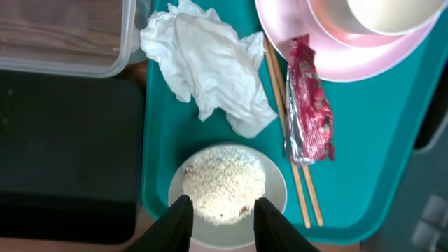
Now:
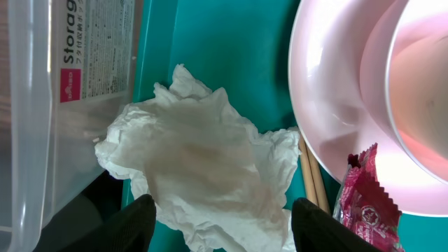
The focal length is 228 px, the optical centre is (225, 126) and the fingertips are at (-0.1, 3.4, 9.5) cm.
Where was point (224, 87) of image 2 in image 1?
[213, 7]
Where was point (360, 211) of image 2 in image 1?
[299, 65]
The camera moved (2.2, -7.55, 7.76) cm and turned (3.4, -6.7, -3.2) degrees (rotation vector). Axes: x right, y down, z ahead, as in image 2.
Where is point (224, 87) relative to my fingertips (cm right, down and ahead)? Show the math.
Same point in image 1: (213, 7)
Lens distortion: small
With the camera's turn undone = (213, 7) rotated by (-3.4, 6.7, 3.2) degrees = (246, 24)
Parallax in y = 24 − 87 = -63 px
Pixels from centre = 24 − 126 = -102 px
Depth = (focal length × move down − pixels from centre × move ahead) / parallax = (228 × (-7.55) − (-102) × 7.76) / (-63) = (-1721.4 − (-791.52)) / (-63) = -929.88 / (-63) = 14.8 cm
Right of the camera = (x − centre x) × depth / focal length = (224 − 225) × 14.8 / 228 = -0.1 cm
Down from the camera = (y − centre y) × depth / focal length = (87 − 126) × 14.8 / 228 = -2.5 cm
Offset = (right, down, depth) − fingertips = (-0.1, -2.5, 14.8) − (-0.1, 3.4, 9.5) = (0.0, -5.9, 5.3) cm
If I closed now, would that point be between the fingertips? no
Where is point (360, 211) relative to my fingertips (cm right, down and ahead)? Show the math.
Same point in image 1: (299, 65)
Lens distortion: small
With the camera's turn undone = (299, 65) rotated by (-3.4, 6.7, 3.2) degrees = (332, 82)
Parallax in y = 82 − 211 = -129 px
Pixels from centre = 82 − 126 = -44 px
Depth = (focal length × move down − pixels from centre × move ahead) / parallax = (228 × (-7.55) − (-44) × 7.76) / (-129) = (-1721.4 − (-341.44)) / (-129) = -1379.96 / (-129) = 10.7 cm
Right of the camera = (x − centre x) × depth / focal length = (360 − 225) × 10.7 / 228 = 6.3 cm
Down from the camera = (y − centre y) × depth / focal length = (211 − 126) × 10.7 / 228 = 4.0 cm
Offset = (right, down, depth) − fingertips = (6.3, 4.0, 10.7) − (-0.1, 3.4, 9.5) = (6.4, 0.6, 1.2) cm
If I closed now, would that point be between the fingertips? no
